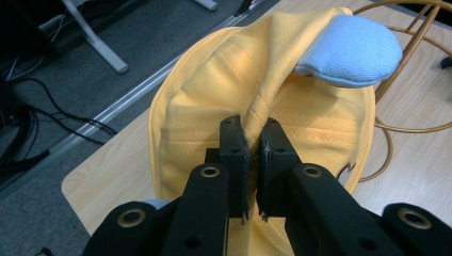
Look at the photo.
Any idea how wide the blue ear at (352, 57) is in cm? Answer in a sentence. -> The blue ear at (352, 57) is roughly 3.3 centimetres across.
